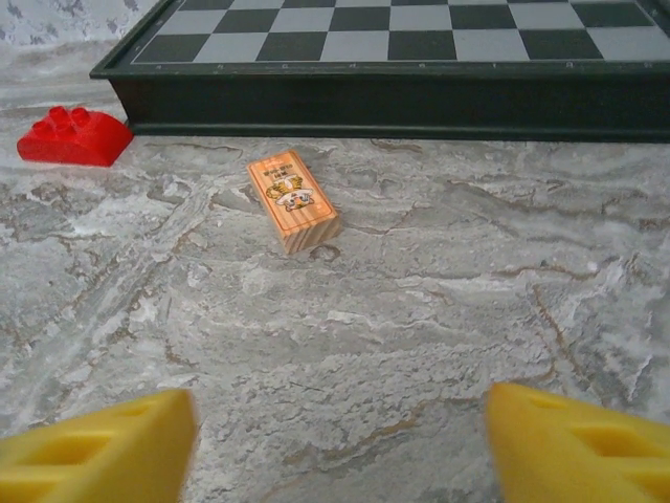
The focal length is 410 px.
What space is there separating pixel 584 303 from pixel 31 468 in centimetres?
19.2

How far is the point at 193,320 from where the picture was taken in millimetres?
182

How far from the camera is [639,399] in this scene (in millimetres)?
149

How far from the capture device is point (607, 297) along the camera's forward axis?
17.7 centimetres

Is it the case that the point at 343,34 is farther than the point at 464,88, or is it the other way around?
the point at 343,34

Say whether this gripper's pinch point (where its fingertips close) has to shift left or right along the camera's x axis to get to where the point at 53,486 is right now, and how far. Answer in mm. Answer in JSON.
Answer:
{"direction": "left", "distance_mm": 41}

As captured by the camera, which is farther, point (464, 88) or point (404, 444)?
point (464, 88)

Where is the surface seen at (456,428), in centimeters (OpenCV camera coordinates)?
(4.4, 6.4, 14.7)

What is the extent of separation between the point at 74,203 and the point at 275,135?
12.6cm

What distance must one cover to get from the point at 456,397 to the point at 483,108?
0.169 meters

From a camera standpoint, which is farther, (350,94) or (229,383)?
(350,94)

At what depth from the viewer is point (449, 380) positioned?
15.8 centimetres

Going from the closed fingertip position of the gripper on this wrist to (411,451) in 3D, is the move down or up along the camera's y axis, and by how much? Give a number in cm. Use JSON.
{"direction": "down", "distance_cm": 3.4}

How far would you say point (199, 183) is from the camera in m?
0.240

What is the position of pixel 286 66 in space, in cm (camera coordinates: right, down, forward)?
(-2.9, -10.8, 23.8)

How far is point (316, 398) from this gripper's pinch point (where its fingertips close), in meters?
0.067

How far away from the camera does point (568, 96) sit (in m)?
0.229

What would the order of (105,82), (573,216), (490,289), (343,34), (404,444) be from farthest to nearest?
(105,82), (343,34), (573,216), (490,289), (404,444)

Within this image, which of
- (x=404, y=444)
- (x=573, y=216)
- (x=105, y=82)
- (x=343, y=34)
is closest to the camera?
(x=404, y=444)

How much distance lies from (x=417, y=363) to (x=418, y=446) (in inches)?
1.24

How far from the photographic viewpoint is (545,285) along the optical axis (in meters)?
0.182

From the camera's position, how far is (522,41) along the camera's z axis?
0.244 m

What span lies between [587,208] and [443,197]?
7.4 centimetres

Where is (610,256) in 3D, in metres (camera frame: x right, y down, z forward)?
(0.129, 0.002, 0.190)

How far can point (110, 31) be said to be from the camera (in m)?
0.402

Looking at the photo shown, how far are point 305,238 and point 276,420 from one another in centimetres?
8.4

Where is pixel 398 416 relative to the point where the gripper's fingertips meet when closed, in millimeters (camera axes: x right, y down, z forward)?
(22, 25, 57)
